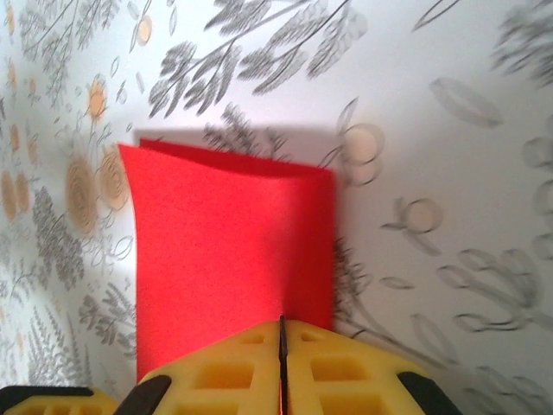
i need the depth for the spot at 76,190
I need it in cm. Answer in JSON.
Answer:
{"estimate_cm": 18.1}
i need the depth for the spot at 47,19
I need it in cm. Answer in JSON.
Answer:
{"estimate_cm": 18.1}
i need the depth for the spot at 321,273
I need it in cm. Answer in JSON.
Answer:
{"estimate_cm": 8.3}
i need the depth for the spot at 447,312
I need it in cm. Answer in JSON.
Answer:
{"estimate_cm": 6.8}
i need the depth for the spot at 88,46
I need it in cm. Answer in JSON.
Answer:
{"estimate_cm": 15.5}
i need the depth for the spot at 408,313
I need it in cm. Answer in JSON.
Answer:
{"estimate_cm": 7.3}
